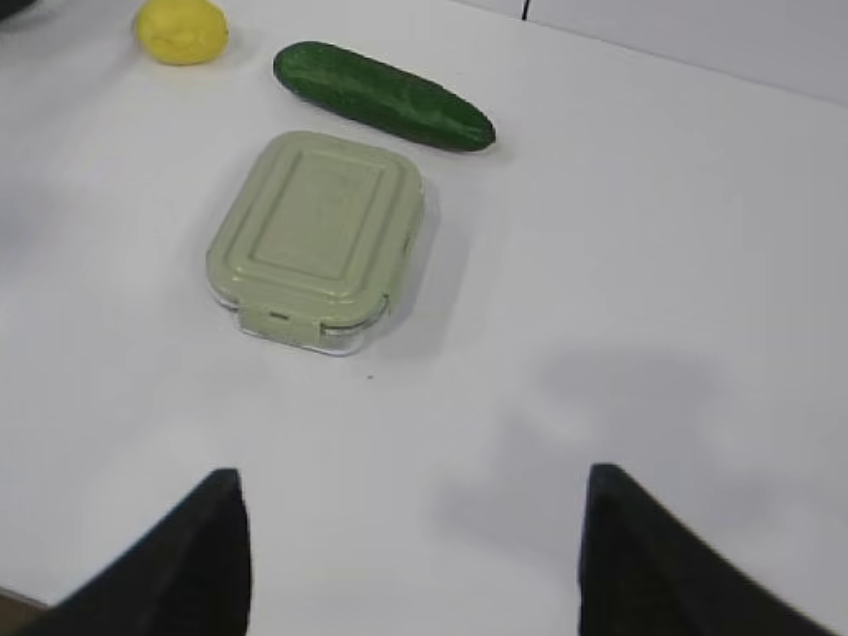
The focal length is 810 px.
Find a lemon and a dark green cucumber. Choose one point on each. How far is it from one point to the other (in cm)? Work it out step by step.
Lemon: pixel (180, 27), depth ≈ 60.2 cm
Dark green cucumber: pixel (348, 84), depth ≈ 58.9 cm
Offset across the image ≈ 13.3 cm
Depth offset = 60.2 - 58.9 = 1.3 cm
Straight-line distance = √(offset across the image² + depth offset²) = √(13.3² + 1.3²) = 13.4 cm
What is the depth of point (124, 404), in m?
0.461
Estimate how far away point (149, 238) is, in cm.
53.3
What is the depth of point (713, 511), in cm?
44.9
